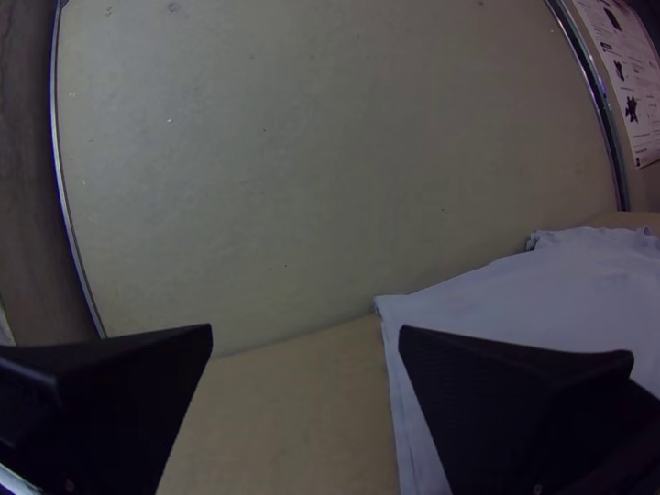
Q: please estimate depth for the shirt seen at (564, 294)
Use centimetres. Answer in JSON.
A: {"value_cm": 36.0}
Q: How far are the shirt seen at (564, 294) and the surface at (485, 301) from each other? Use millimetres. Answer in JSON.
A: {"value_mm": 127}
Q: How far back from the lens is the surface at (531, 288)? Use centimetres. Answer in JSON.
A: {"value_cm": 42.0}
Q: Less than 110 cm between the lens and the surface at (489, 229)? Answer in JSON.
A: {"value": true}
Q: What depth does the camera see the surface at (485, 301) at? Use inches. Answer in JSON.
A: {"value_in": 17.0}
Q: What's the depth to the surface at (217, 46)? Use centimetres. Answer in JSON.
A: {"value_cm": 50.0}
